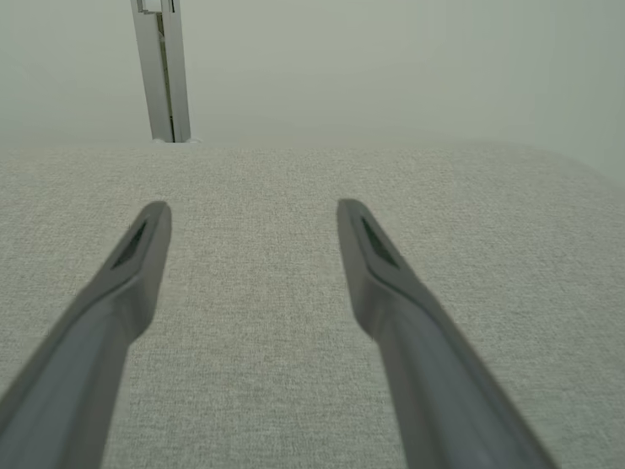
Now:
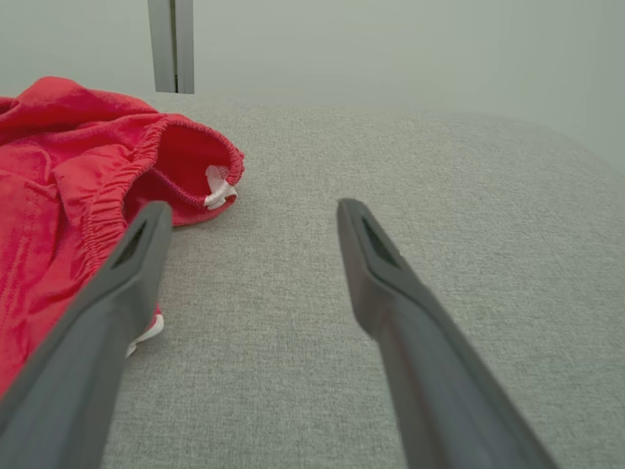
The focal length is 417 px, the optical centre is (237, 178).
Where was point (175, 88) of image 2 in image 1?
[172, 134]
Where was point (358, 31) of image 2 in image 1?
[351, 63]
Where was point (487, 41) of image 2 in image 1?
[482, 64]
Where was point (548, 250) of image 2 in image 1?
[570, 304]
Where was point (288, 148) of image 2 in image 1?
[285, 202]
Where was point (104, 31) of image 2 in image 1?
[96, 80]
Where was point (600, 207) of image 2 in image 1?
[620, 246]
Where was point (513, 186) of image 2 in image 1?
[524, 229]
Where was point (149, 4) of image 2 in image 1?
[140, 51]
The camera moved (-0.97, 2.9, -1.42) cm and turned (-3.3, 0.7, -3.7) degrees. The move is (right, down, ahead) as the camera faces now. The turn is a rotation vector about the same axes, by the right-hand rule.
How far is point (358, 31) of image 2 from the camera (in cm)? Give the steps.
Match in image 1: (351, 63)
Lens distortion: small
Corrected for the turn = (351, 63) rotated by (3.3, -0.7, 3.7) degrees = (356, 45)
Parallax in y = 45 − 31 = 14 px
Pixels from centre = 45 − 178 = -133 px
Depth = (focal length × move down − pixels from centre × move ahead) ÷ parallax = (417 × 2.9 − (-133) × (-1.42)) ÷ 14 = (1209.3 − 188.86) ÷ 14 = 1020.44 ÷ 14 = 72.9 cm
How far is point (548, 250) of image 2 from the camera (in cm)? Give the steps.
Match in image 1: (570, 304)
Lens distortion: too large to triangulate
Estimated depth ≈ 28.1 cm
